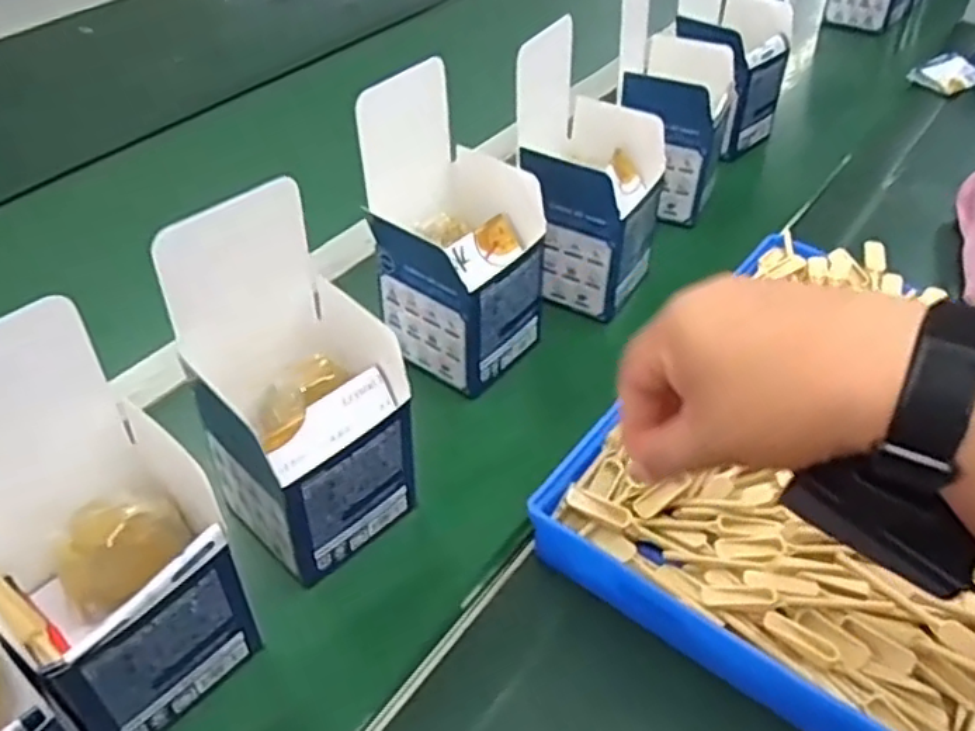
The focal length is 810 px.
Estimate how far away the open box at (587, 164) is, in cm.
57.4
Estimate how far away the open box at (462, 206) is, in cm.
51.7
